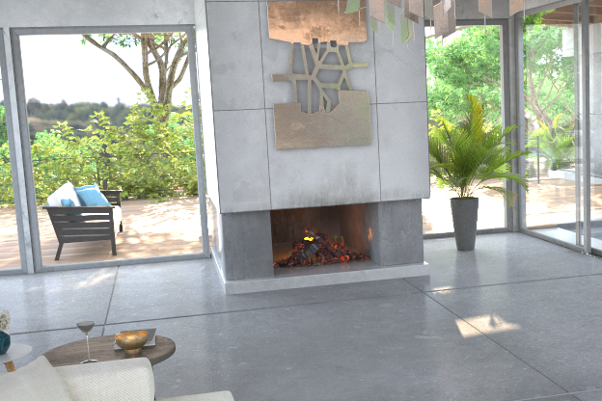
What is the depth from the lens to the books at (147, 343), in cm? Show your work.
Edge pixels: (114, 342), (155, 337)
Actual size across the line of sight ≈ 23.5 cm
Size in pixels = √((155 - 114)² + (342 - 337)²) = 41 px
Focal length ≈ 860 px
Distance from the camera = focal length × actual size / size in pixels = 860 × 23.5 / 41 = 492.9 cm
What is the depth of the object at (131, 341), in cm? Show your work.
Edge pixels: (114, 340), (148, 340)
Actual size across the line of sight ≈ 18.1 cm
Size in pixels = 148 - 114 = 34 px
Distance from the camera = focal length × actual size / size in pixels = 860 × 18.1 / 34 = 457.8 cm
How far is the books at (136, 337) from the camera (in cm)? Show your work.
Edge pixels: (115, 342), (155, 336)
Actual size across the line of sight ≈ 23.0 cm
Size in pixels = √((155 - 115)² + (342 - 336)²) = 40 px
Distance from the camera = focal length × actual size / size in pixels = 860 × 23.0 / 40 = 494.5 cm
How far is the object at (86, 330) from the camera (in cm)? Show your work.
Edge pixels: (85, 320), (89, 363)
Actual size across the line of sight ≈ 22.6 cm
Size in pixels = √((89 - 85)² + (363 - 320)²) = 43 px
Distance from the camera = focal length × actual size / size in pixels = 860 × 22.6 / 43 = 452.0 cm
